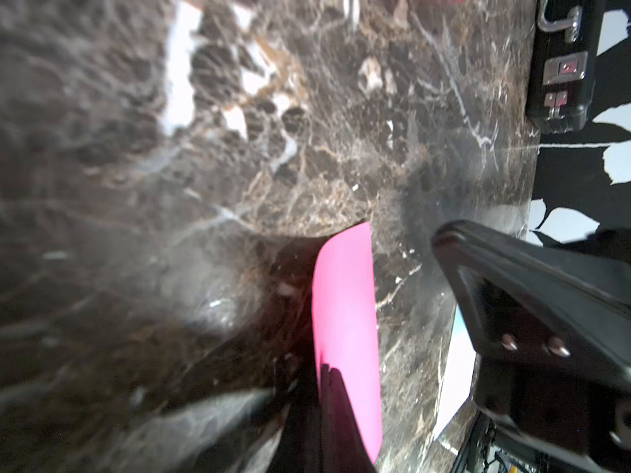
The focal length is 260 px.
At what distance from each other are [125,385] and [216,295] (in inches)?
0.93

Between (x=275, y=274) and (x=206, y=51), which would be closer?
(x=206, y=51)

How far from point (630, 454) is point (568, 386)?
2.3 cm

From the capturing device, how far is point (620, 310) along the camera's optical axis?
3.63 inches

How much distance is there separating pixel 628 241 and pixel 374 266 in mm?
113

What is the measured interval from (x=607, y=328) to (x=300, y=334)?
108 millimetres

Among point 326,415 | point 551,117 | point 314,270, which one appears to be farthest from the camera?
point 551,117

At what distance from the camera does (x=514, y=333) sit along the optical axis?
11.7cm

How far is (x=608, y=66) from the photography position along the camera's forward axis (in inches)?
19.32

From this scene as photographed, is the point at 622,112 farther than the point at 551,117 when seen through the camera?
Yes

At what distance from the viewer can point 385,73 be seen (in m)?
0.11

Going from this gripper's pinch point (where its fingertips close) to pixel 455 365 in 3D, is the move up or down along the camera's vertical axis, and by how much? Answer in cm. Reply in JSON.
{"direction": "down", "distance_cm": 6.8}

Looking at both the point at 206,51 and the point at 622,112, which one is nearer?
the point at 206,51

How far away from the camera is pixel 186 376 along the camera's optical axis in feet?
0.22

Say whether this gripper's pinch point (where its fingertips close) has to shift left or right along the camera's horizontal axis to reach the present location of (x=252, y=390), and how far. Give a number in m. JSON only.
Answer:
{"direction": "left", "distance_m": 0.022}

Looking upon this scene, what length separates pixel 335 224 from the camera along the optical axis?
0.10 m

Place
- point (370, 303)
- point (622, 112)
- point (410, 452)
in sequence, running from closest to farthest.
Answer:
1. point (370, 303)
2. point (410, 452)
3. point (622, 112)

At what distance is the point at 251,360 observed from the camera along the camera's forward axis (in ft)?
0.26

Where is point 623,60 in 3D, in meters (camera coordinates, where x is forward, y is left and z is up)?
(0.476, -0.588, 0.314)

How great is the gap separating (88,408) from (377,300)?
0.10m

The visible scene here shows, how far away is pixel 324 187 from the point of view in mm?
90

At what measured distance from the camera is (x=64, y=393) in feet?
0.17

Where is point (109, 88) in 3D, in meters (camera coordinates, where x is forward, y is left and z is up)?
(0.048, 0.037, 0.025)

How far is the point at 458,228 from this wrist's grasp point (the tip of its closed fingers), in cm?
7.7

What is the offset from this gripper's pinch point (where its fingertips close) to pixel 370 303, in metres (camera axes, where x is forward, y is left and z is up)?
(0.023, -0.022, 0.020)

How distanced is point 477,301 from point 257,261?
0.350 ft

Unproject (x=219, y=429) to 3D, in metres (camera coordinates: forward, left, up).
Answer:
(0.074, 0.026, -0.049)
